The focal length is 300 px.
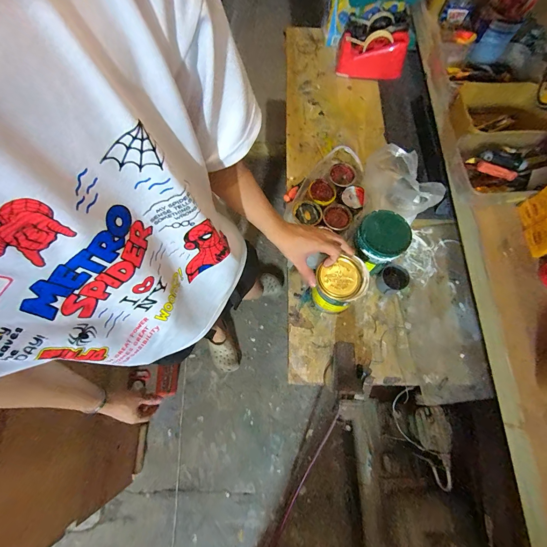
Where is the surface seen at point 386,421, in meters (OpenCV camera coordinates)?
(0.365, 0.476, 0.955)

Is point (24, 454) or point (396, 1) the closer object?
point (24, 454)

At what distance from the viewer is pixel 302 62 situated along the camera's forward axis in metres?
1.015

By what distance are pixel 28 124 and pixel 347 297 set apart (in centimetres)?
52.6

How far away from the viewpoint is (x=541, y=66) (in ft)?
2.457

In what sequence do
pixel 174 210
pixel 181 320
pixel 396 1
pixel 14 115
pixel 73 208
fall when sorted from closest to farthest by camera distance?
pixel 14 115, pixel 73 208, pixel 174 210, pixel 181 320, pixel 396 1

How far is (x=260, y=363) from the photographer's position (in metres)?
1.339

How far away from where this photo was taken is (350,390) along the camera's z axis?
0.586 m

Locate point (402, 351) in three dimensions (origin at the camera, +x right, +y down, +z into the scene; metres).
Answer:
(0.301, 0.181, 0.689)

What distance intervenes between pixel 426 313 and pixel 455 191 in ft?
0.959

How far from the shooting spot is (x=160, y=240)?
0.334m

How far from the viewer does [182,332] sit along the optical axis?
49.1cm

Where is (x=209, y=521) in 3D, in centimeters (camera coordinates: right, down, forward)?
(-24.5, 95.4, 113.6)

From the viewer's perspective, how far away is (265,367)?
1339 mm

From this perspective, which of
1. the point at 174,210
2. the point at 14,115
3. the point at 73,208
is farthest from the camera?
the point at 174,210

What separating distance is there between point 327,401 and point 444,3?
142.1cm

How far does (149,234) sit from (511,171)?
74.0 centimetres

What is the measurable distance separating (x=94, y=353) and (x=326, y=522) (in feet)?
3.987

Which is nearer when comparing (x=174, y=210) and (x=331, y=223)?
(x=174, y=210)

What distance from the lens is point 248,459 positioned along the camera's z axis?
119.9 cm

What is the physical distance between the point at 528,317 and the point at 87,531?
1.596 meters

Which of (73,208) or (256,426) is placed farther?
(256,426)

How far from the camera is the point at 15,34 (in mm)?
152
